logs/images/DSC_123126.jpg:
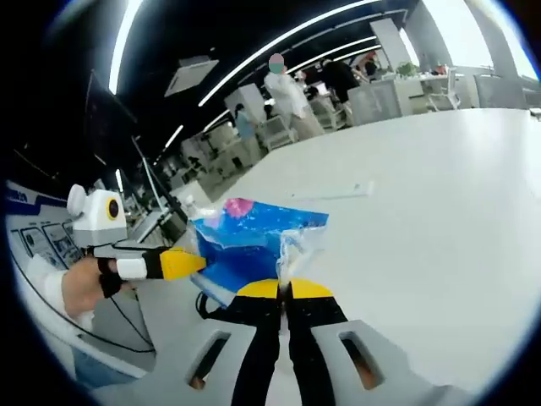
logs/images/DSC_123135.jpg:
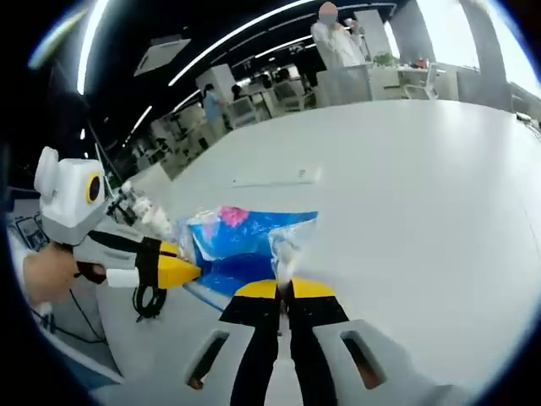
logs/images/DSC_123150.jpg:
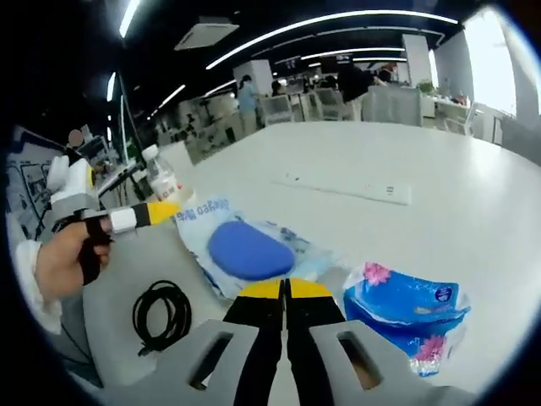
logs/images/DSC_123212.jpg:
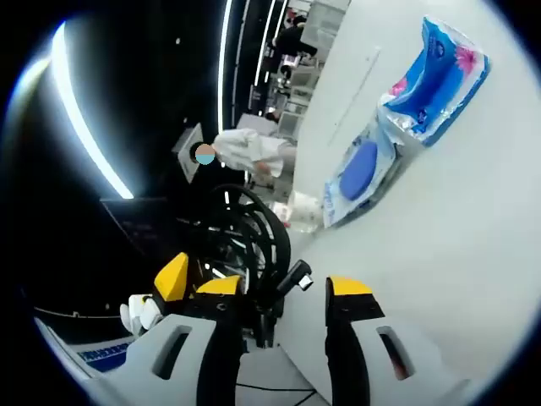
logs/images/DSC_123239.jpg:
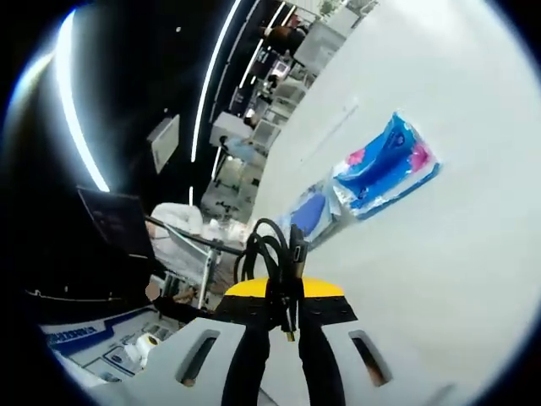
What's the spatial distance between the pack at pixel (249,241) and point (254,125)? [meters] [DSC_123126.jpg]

3.79 meters

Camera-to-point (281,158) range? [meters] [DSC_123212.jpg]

1.36 meters

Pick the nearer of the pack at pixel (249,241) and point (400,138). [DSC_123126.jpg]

The pack at pixel (249,241)

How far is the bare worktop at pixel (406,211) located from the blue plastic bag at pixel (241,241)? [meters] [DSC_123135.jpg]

0.23 meters

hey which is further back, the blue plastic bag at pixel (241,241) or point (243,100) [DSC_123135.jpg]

Point (243,100)

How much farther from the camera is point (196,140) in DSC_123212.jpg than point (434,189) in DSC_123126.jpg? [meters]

3.00 meters

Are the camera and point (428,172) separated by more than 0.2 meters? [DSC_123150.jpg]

Yes

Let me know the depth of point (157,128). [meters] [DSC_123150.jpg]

3.86 meters

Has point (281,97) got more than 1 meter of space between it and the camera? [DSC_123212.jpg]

Yes

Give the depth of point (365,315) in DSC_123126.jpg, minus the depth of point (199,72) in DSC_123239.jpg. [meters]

-2.81 meters

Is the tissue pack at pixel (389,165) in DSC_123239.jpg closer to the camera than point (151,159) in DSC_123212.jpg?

Yes

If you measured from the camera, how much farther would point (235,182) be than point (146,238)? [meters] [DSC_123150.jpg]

0.13 meters

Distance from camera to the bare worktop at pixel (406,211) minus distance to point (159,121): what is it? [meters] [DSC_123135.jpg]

-3.80 meters

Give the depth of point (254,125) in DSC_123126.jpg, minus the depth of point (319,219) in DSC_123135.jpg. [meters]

3.29 meters

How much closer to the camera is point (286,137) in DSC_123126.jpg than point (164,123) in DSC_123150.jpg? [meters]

0.98 meters

